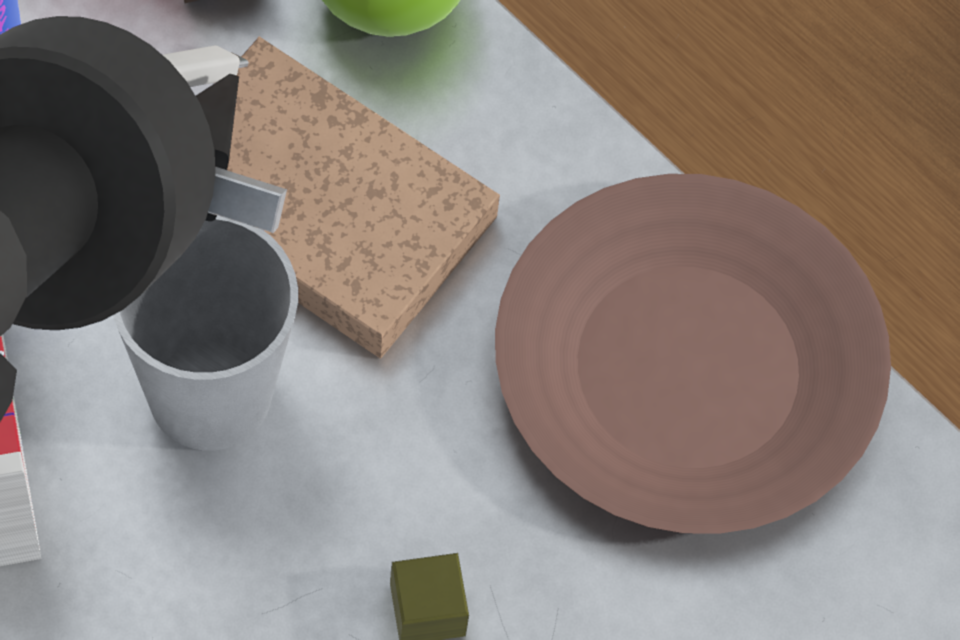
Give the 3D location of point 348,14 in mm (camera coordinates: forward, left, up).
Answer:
(1350, 59, 138)

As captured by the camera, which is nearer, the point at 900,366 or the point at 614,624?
the point at 614,624

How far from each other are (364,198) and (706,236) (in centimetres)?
15.4

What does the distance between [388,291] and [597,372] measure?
0.323ft

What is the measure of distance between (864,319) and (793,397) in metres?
0.046

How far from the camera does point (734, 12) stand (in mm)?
2516

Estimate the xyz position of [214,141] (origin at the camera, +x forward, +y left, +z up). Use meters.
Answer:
(0.856, 0.076, 0.051)

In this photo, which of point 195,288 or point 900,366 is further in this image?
point 900,366

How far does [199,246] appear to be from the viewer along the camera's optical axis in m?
1.247

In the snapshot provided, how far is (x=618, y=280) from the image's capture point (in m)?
1.333

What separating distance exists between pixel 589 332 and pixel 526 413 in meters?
0.057

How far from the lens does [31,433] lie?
1.290m

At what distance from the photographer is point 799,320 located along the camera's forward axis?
132.8 centimetres

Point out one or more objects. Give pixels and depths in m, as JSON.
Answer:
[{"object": "cube", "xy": [429, 598], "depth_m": 1.238}, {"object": "cup", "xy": [213, 332], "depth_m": 1.303}]

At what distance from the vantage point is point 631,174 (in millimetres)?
1363

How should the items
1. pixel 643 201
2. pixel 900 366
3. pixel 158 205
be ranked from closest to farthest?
pixel 158 205
pixel 643 201
pixel 900 366

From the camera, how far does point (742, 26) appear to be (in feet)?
8.237

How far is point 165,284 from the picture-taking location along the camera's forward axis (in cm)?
126.0
